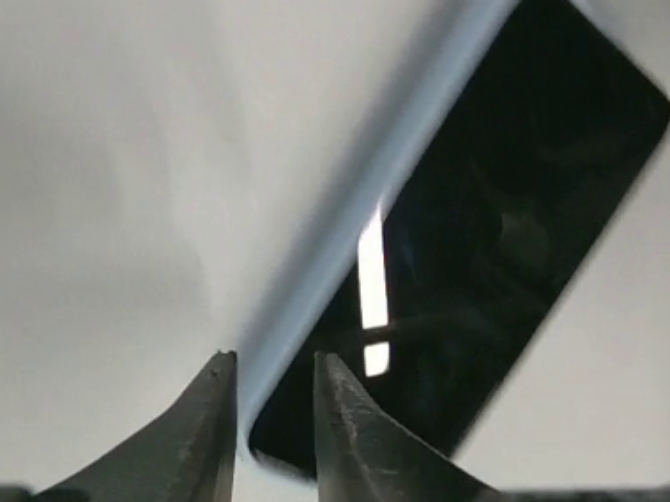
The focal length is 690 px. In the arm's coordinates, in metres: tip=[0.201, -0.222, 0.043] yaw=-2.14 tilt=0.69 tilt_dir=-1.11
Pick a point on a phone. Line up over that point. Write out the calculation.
Phone: pixel (531, 126)
Spot straight below the gripper: (218, 311)
Gap right in the image ≈ 0.089 m
Gap up in the image ≈ 0.045 m
Image right, in the arm's axes = (cos(yaw), sin(yaw)) = (cos(-2.14), sin(-2.14)) = (-0.539, -0.842)
Image up, in the arm's axes = (-sin(yaw), cos(yaw)) = (0.842, -0.539)
Move = gap right × image right + gap up × image up = 0.089 × (-0.539, -0.842) + 0.045 × (0.842, -0.539) = (-0.010, -0.099) m
Target = tip + move = (0.201, -0.222) + (-0.010, -0.099) = (0.191, -0.321) m
Length of the move = √((-0.010)² + (-0.099)²) = 0.100 m
Lined up already (within 0.02 m)? 0.100 ≥ 0.02, so no
